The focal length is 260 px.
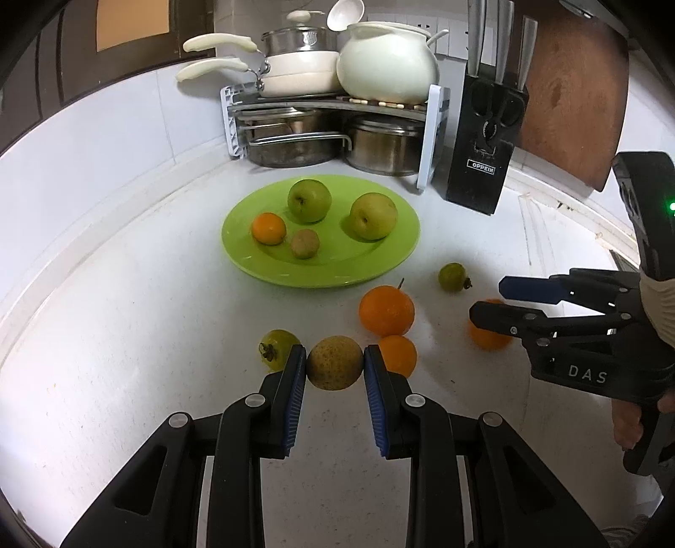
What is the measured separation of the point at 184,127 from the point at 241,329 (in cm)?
42.9

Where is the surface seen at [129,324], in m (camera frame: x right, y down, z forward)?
(-0.207, 0.039, 0.199)

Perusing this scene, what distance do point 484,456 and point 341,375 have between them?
7.1cm

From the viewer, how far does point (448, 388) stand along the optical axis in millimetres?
166

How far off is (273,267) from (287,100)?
31.9 centimetres

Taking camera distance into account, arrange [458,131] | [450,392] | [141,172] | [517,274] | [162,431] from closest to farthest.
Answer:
[162,431] < [450,392] < [517,274] < [458,131] < [141,172]

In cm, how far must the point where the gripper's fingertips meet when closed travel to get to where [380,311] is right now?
5.8

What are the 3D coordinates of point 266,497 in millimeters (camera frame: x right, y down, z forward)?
(-42, 129, 116)

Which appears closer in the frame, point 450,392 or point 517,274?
point 450,392

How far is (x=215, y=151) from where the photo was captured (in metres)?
0.445

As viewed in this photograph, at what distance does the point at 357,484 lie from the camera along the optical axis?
0.124 m

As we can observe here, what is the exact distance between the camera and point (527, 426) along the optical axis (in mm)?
136

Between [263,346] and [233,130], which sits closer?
[263,346]

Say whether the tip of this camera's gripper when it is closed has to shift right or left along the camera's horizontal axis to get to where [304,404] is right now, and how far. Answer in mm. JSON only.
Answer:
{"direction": "left", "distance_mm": 20}

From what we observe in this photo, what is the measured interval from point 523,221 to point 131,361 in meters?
0.545

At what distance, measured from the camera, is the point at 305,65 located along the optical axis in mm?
313

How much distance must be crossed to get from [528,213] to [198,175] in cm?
63.2

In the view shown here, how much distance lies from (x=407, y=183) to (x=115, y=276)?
1.506 ft

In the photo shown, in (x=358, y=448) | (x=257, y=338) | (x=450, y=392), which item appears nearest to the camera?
(x=358, y=448)

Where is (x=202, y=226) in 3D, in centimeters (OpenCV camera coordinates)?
(-17.7, -7.9, 31.0)

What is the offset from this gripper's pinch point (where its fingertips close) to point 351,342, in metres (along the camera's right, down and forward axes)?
(0.008, -0.008, -0.009)

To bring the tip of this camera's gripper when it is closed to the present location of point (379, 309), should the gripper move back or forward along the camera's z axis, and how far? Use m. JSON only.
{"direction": "forward", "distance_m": 0.046}

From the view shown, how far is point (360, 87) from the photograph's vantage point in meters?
0.286

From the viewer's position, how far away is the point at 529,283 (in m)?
0.155

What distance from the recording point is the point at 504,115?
219 mm

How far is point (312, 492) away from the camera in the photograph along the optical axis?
0.120m

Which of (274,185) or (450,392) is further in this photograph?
(274,185)
